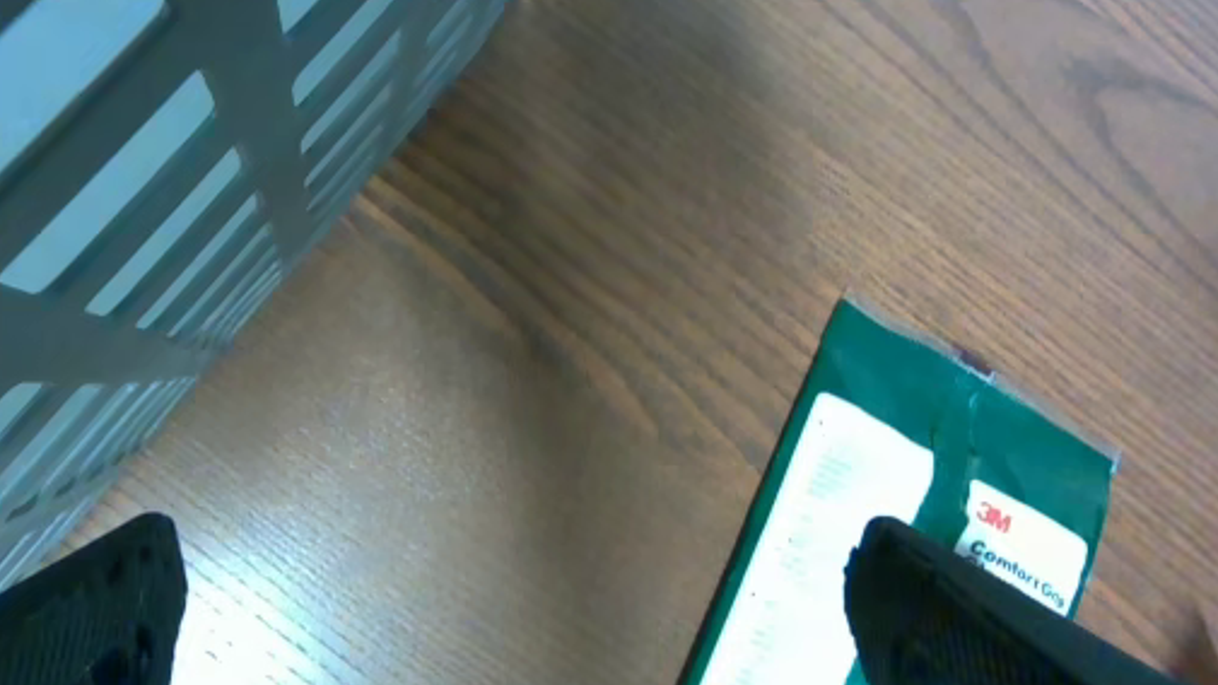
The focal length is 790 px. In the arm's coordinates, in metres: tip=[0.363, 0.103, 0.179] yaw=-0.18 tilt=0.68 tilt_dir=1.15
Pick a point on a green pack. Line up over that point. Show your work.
Green pack: at (915, 442)
Spot straight below the gripper: (404, 484)
Error right in the image ≈ 0.197 m
Error up in the image ≈ 0.016 m
Image right, in the arm's axes = (cos(yaw), sin(yaw)) = (cos(-0.18), sin(-0.18)) = (0.984, -0.179)
Image up, in the arm's axes = (-sin(yaw), cos(yaw)) = (0.179, 0.984)
Move = error right × image right + error up × image up = 0.197 × (0.984, -0.179) + 0.016 × (0.179, 0.984) = (0.197, -0.020) m
Goal = tip + move = (0.363, 0.103) + (0.197, -0.020) = (0.560, 0.083) m
Length of the move = √(0.197² + (-0.020)²) = 0.198 m
Lined up before moving (within 0.02 m)? 0.198 ≥ 0.02, so no
